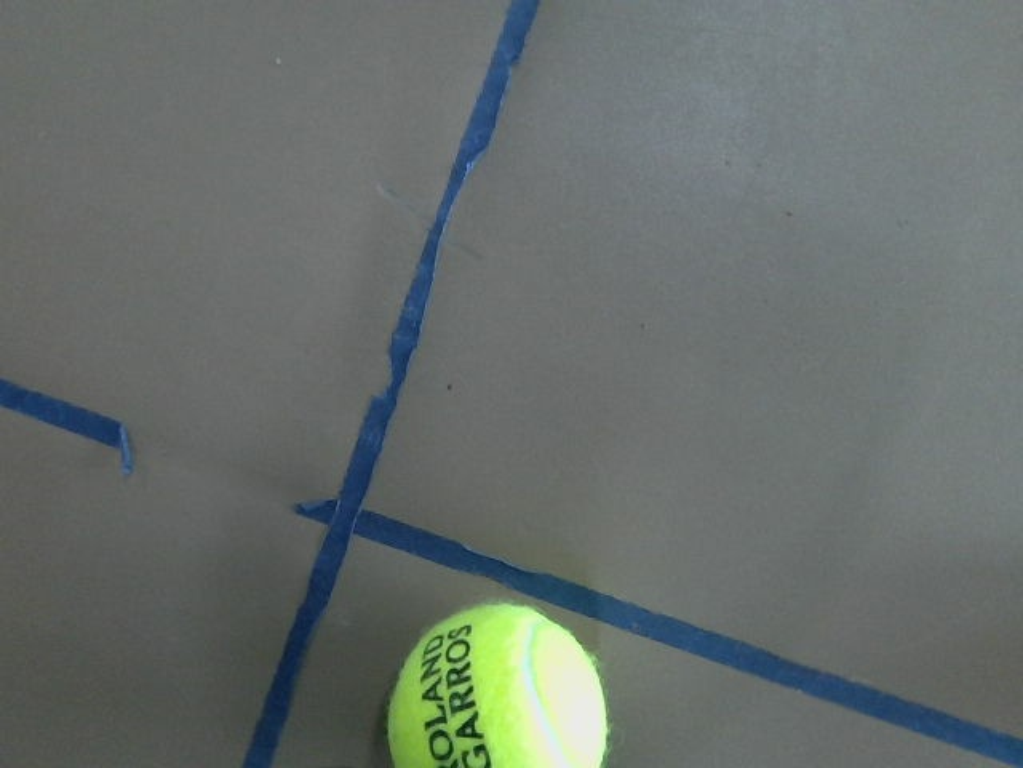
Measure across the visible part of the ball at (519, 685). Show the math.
Actual size ~ 6.3 cm
Edge pixels: (395, 685), (600, 685)
Size in pixels = 600 - 395 = 205 px
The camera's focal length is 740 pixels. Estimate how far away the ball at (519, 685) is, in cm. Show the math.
Distance = focal length * actual size / size in pixels = 740 * 6.3 / 205 = 22.7 cm
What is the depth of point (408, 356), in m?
0.28
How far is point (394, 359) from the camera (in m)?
0.28
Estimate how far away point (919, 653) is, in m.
0.27
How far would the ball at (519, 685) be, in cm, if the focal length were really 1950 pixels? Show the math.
Distance = focal length * actual size / size in pixels = 1950 * 6.3 / 205 = 59.9 cm
